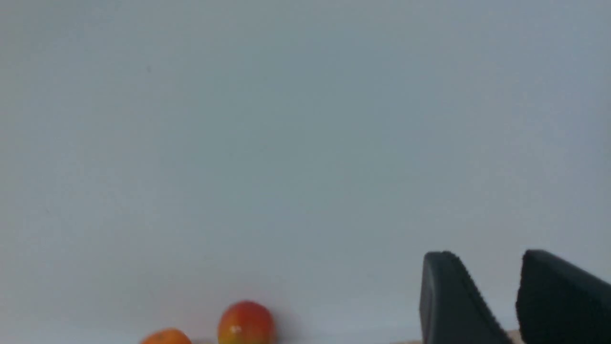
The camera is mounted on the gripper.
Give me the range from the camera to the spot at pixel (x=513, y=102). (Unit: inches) about 21.3 in
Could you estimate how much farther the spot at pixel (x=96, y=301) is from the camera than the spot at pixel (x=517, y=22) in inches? about 5.5 in
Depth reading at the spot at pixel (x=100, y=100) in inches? about 23.5 in
